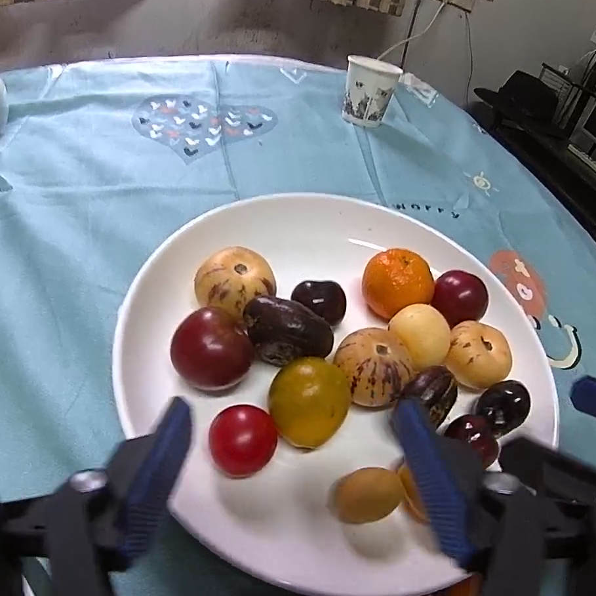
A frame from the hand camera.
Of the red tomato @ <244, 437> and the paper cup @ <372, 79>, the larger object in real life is the paper cup.
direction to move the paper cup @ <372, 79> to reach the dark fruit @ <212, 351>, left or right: left
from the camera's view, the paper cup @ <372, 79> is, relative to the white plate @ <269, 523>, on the right.
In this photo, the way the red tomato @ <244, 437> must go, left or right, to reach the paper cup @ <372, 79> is right.
